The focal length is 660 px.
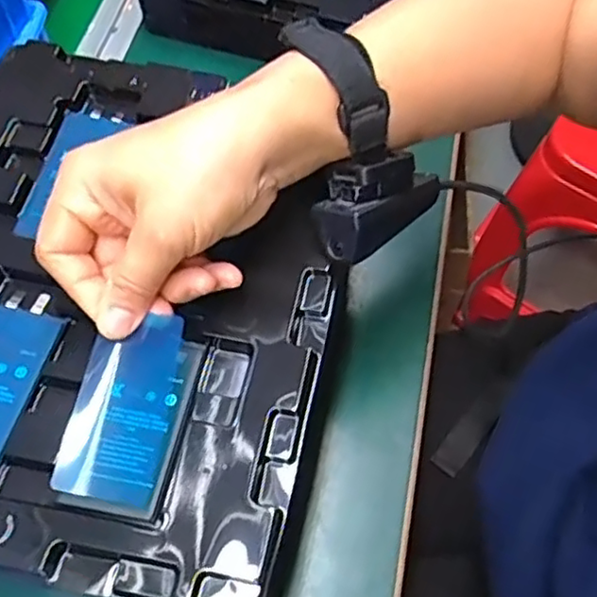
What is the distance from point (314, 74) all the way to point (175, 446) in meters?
0.178

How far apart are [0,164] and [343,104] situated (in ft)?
0.640

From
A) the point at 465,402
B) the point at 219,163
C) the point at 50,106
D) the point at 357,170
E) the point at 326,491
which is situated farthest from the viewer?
the point at 465,402

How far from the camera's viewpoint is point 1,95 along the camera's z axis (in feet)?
1.249

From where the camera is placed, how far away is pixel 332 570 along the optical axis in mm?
389

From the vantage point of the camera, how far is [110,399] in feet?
1.008

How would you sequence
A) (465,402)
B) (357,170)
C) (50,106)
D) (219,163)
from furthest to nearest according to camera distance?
1. (465,402)
2. (50,106)
3. (357,170)
4. (219,163)

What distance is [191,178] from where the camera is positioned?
27.5cm

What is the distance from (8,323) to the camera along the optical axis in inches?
12.95

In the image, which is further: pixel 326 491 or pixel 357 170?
pixel 326 491

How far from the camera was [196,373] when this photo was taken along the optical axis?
12.50 inches

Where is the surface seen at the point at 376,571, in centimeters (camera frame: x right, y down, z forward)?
(4.7, 16.1, 38.7)

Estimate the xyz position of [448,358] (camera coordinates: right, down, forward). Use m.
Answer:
(0.126, 0.050, 0.545)

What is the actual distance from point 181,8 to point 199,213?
1.169ft

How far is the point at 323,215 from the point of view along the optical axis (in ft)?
1.048

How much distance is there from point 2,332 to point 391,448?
9.44 inches

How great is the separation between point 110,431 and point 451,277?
2.690 ft

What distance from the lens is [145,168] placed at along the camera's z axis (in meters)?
0.273

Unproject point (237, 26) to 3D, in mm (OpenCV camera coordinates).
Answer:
(-50, -229, 559)

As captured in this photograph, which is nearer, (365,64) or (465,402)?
(365,64)

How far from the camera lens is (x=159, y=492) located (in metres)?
0.289

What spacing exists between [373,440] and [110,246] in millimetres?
216

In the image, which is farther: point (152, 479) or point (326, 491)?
point (326, 491)
